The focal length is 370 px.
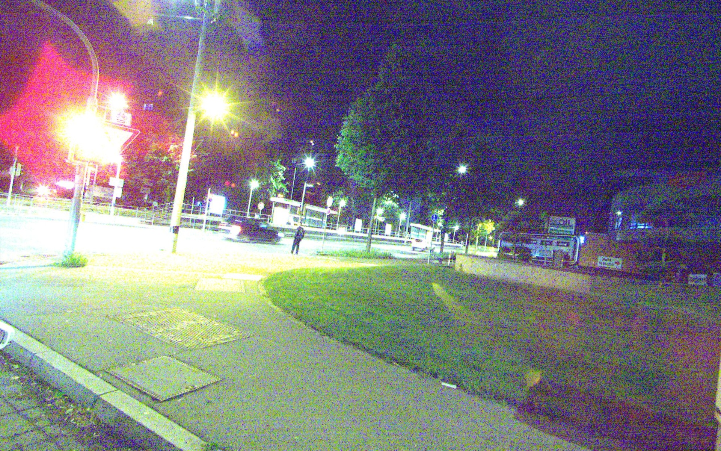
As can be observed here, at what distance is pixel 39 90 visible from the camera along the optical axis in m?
41.9

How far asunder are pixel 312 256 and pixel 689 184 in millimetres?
45005

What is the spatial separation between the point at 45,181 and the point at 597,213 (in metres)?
79.7

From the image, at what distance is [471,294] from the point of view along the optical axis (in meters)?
6.53

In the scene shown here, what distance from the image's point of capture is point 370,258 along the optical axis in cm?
2312

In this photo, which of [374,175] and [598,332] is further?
[374,175]

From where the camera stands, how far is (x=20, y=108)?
133ft

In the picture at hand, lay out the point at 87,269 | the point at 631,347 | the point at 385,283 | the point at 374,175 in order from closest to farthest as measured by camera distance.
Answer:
1. the point at 631,347
2. the point at 385,283
3. the point at 87,269
4. the point at 374,175

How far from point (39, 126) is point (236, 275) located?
4794 centimetres

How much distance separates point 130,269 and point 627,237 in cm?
5682

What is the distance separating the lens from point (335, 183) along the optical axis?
2849 inches

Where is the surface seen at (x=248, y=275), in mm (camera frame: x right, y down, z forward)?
(-2950, 1000, 9627)

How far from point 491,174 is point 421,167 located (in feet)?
67.6

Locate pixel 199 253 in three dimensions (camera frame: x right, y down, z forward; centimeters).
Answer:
(-630, 67, 1440)

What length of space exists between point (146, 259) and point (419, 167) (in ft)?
56.1

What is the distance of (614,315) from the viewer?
19.2 feet

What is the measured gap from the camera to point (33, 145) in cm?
4158

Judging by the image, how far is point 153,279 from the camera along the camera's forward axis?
7.82 meters

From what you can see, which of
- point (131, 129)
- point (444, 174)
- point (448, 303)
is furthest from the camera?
point (444, 174)

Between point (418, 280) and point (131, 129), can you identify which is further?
point (131, 129)

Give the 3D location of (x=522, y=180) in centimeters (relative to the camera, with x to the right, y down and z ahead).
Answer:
(2658, -867, 6130)

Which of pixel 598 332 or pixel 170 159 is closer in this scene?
pixel 598 332

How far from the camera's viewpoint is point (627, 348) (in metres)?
4.78
